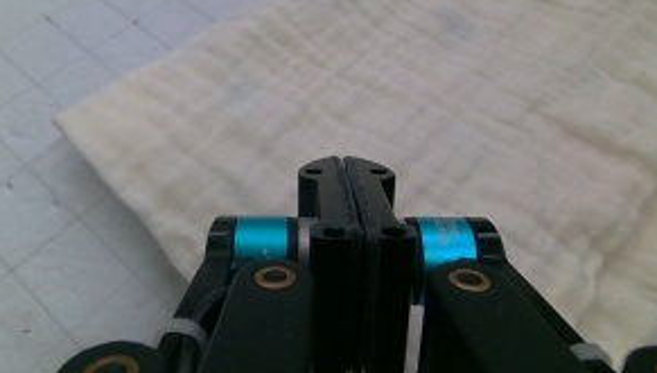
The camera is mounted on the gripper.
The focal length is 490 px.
- Depth estimate for the spot at pixel (217, 14), please. Measure in centimeters.
= 17.2
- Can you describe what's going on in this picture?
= A black robotic gripper with bright blue metallic parts is seen from behind, its jaws pressed together. Beyond it, a cream-coloured, wrinkled cloth lies over a pale surface marked with grid lines.
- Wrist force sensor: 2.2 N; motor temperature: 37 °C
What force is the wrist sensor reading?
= 2.2 N
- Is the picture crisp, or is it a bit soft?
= A bit soft and grainy
